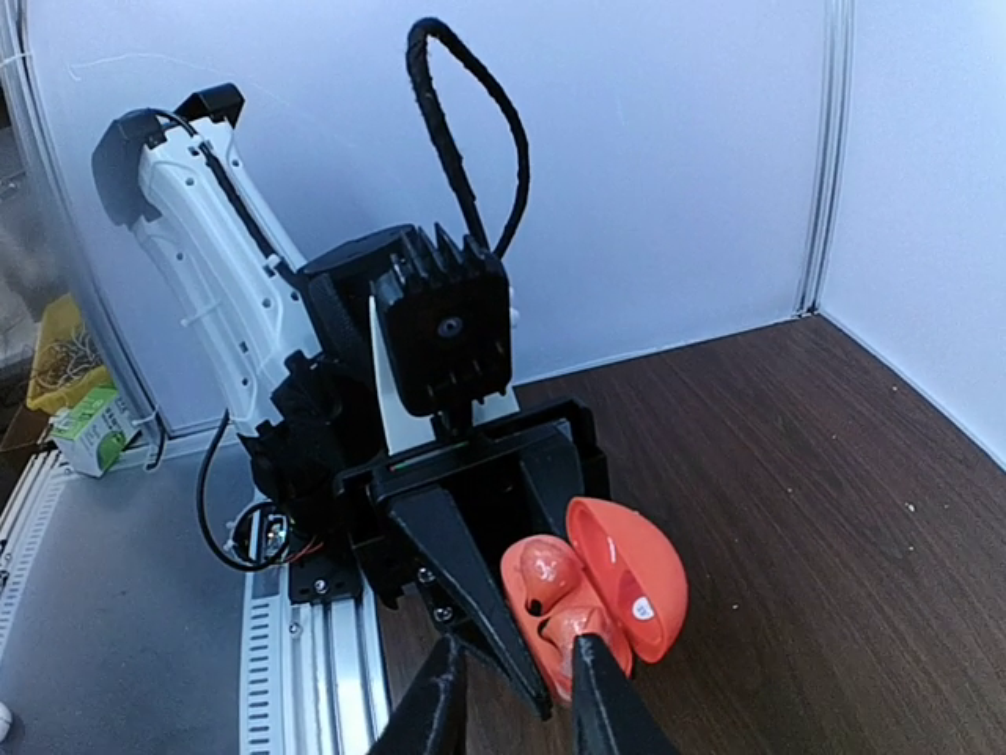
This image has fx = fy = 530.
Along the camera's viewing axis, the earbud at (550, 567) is 5.0 inches out.
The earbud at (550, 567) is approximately 0.6 inches in width.
